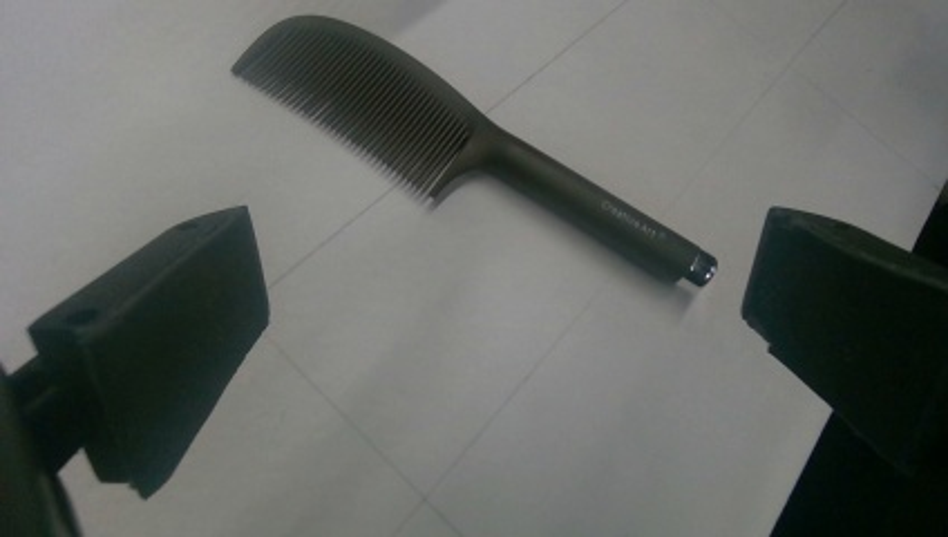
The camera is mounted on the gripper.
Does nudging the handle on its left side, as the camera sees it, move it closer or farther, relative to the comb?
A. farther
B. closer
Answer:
A
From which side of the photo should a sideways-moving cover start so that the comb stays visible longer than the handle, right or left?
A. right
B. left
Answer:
A
